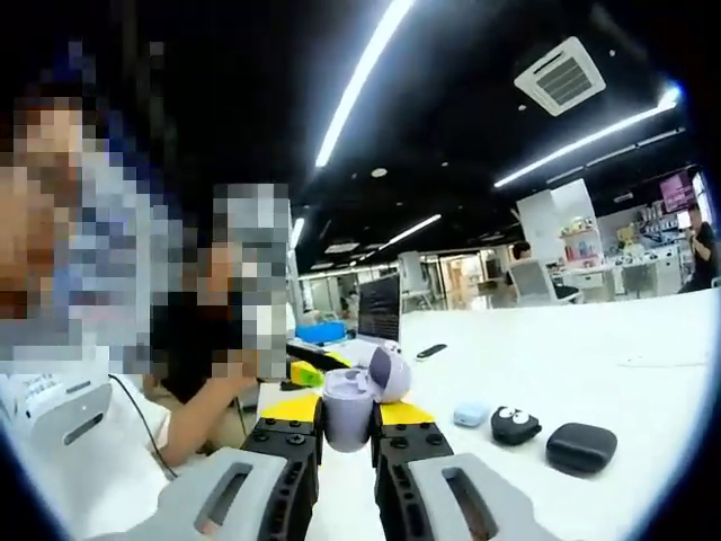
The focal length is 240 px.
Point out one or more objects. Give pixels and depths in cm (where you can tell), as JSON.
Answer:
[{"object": "white table", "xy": [631, 361]}, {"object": "lilac earbud case", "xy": [353, 408], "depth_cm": 8.9}]

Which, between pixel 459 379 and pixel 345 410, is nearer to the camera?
pixel 345 410

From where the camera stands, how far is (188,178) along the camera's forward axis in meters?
2.23

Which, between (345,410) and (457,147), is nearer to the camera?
(345,410)

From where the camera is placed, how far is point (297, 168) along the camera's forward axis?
2.76m

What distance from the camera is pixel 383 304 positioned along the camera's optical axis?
83.2 cm

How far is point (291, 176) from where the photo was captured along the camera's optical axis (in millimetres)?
2895

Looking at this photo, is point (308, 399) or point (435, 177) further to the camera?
point (435, 177)

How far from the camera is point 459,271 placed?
506.5cm

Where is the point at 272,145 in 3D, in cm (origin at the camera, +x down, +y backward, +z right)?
(-157.0, -223.9, -89.0)

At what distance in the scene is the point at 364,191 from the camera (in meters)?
3.58

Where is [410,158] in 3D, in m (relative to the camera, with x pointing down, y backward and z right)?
(-1.699, -2.785, 0.793)

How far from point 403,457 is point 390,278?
76.5cm

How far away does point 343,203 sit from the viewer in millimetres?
3892

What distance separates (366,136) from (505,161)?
7.211 feet

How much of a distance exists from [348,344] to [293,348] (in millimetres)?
623

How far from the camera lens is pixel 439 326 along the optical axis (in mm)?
1060

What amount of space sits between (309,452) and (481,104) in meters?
2.86
